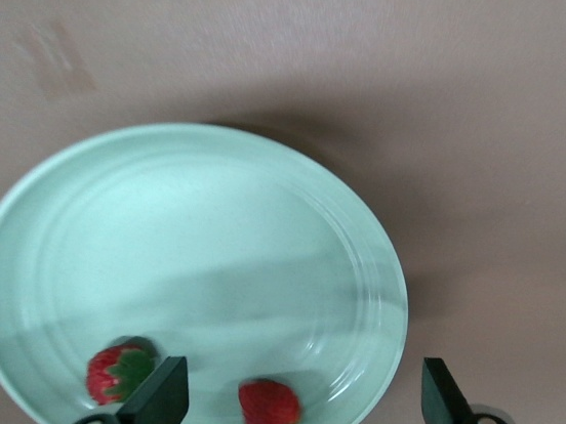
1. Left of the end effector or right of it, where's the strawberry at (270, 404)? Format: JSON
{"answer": "left"}
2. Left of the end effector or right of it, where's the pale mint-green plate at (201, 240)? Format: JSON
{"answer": "left"}
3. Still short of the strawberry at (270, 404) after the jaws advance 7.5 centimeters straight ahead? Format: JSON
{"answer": false}
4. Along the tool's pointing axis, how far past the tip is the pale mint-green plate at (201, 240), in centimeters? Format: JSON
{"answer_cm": 3.3}
